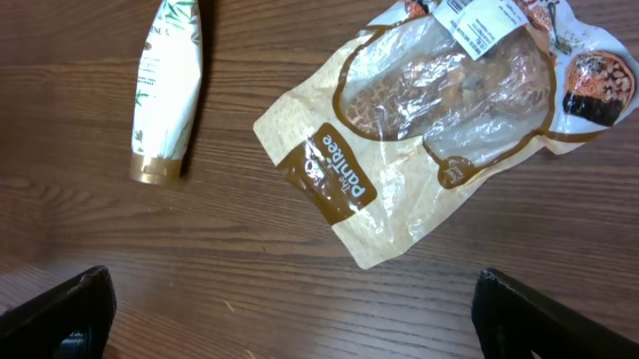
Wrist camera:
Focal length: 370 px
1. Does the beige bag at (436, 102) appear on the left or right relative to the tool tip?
right
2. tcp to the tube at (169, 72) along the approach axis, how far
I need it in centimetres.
27.1
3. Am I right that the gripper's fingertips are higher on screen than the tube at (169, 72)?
no
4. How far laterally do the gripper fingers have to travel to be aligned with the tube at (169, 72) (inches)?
4.5 to the left
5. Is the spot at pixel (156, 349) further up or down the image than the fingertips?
down
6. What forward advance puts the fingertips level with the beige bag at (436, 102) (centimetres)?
16.9
